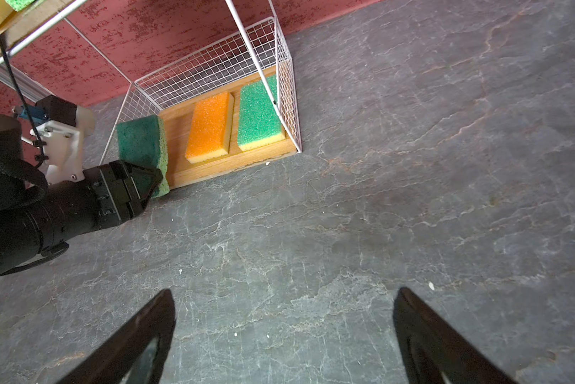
[request] Would the bottom board at [183, 174] appear on the right or left if this photo were shown unmirrored?
Options: right | left
[reply] left
[request] Would the bottom board at [183, 174] sit on the left once the photo is rotated through 180 degrees?
Options: no | yes
[reply] no
